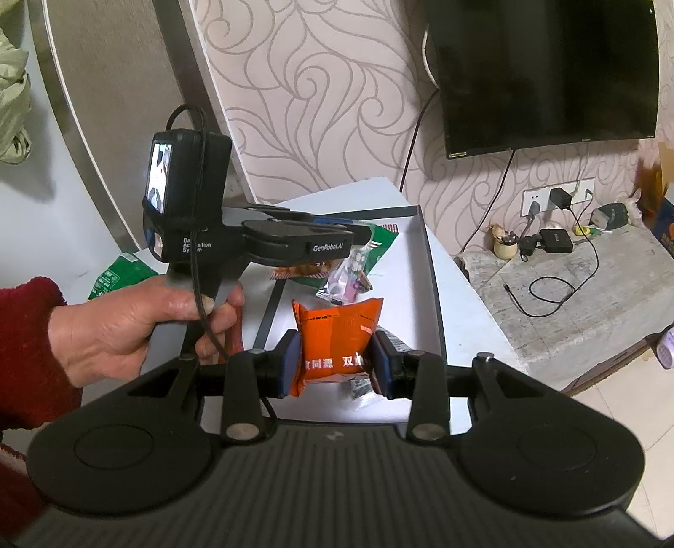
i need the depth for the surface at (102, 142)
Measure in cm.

52.4 cm.

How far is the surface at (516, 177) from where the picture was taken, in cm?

75.6 cm.

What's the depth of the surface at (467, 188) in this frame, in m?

0.769 m.

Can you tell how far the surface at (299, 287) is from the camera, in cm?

37.7 cm.

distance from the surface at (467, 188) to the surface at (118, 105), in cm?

86.6 cm.

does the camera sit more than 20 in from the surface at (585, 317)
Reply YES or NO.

YES.

